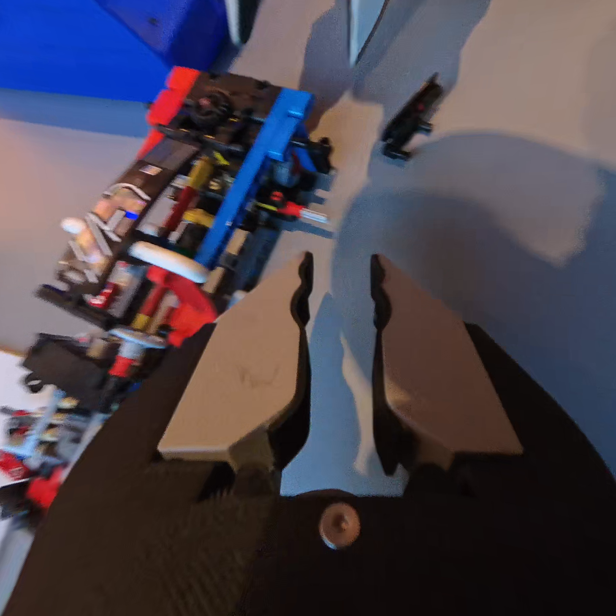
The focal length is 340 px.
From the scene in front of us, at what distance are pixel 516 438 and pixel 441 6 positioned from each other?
277 millimetres

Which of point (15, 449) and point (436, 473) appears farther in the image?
point (15, 449)

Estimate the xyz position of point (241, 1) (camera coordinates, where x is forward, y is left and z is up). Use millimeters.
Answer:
(141, 28, 131)

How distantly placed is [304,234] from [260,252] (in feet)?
0.094

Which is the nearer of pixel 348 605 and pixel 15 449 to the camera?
pixel 348 605

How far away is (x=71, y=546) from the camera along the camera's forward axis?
0.057 metres

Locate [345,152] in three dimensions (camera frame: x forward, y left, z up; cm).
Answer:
(20.7, -2.4, 9.9)

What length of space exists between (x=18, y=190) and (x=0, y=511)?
22.6 centimetres

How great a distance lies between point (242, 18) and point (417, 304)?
0.148 metres

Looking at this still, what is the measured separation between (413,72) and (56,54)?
235 millimetres

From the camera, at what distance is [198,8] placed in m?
0.212

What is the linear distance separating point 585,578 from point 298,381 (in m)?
0.056

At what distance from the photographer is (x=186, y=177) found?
0.192 meters

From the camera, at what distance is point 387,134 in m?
0.189

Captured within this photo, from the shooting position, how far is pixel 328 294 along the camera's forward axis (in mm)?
191

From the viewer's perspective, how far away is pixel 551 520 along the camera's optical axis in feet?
0.171

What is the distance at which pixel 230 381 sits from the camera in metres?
0.081

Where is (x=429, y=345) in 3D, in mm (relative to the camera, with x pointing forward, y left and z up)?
(85, -31, -9)

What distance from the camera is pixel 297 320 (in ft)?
0.317

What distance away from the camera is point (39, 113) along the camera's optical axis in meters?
0.298
